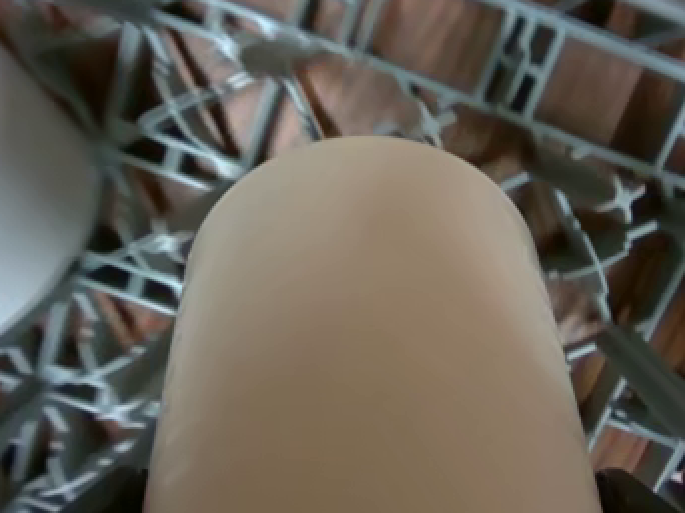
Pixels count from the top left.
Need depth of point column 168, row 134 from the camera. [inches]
Around 9.6in.

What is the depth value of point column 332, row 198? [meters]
Estimated at 0.098m.

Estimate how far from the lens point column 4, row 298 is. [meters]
Somewhere near 0.172m.

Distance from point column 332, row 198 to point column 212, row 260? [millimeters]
Somewhere around 22mm.

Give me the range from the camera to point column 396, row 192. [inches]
It's roughly 3.9in from the lens.

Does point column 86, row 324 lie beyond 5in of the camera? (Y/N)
Y.

